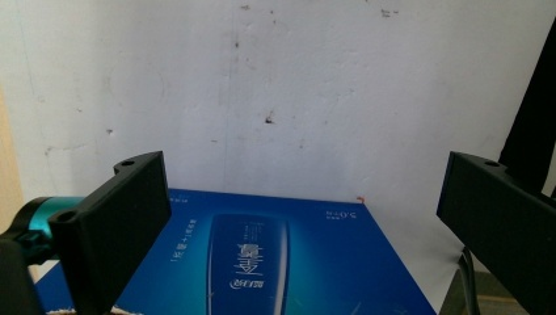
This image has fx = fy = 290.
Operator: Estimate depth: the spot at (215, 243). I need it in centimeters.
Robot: 21.9 cm
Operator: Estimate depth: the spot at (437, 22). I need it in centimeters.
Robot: 25.9 cm
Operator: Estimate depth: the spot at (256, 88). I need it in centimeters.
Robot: 26.9 cm
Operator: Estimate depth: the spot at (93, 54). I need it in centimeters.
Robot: 25.2 cm
